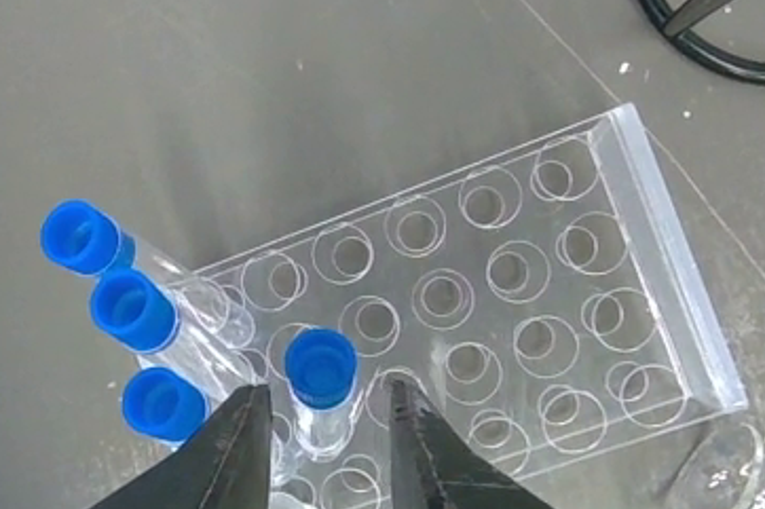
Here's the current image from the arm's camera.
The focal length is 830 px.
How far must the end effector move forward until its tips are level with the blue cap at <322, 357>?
Close to 0.008 m.
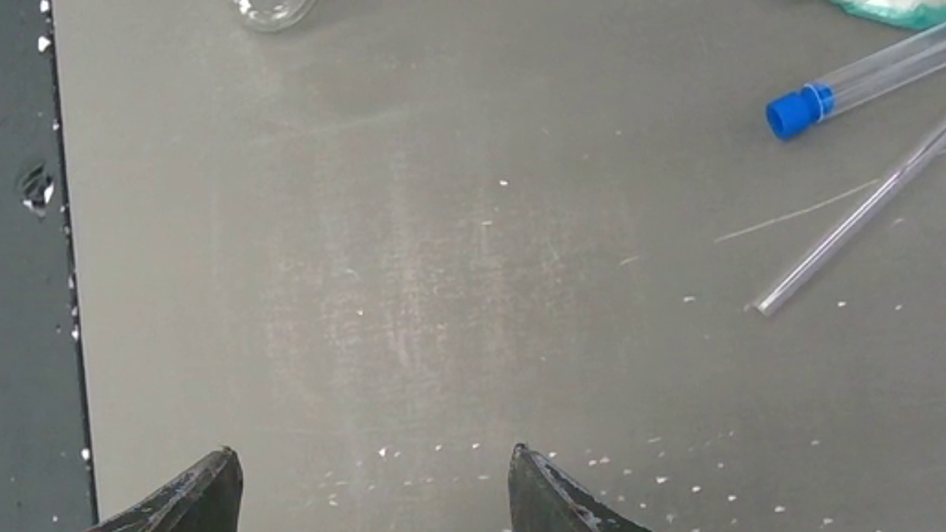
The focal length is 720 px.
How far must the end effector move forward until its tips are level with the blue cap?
Close to 0.133 m.
